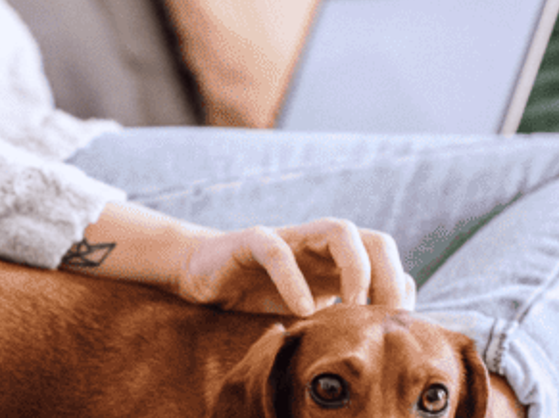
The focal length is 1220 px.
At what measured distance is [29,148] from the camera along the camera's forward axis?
117 centimetres

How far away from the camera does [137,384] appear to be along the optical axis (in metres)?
0.90

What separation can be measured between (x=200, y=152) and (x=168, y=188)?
64mm

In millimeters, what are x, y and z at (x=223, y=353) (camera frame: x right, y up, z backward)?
(-42, -105, -896)

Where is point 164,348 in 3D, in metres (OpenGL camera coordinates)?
(-0.09, -0.10, -0.92)

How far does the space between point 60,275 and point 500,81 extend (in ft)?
2.86

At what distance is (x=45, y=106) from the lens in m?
1.31

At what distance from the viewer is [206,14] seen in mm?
2098

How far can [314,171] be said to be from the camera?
3.91 ft

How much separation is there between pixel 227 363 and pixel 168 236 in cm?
12

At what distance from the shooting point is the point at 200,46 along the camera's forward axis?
6.94 feet

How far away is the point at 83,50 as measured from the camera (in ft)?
6.11

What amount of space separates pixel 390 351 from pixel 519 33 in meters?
1.00

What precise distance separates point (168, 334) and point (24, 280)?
0.39ft

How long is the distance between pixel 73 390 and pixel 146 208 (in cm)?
23

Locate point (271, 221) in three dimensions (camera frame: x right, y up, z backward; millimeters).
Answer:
(-9, -11, -1151)

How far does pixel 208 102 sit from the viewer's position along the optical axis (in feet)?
7.00

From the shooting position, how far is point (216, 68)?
2.11 m
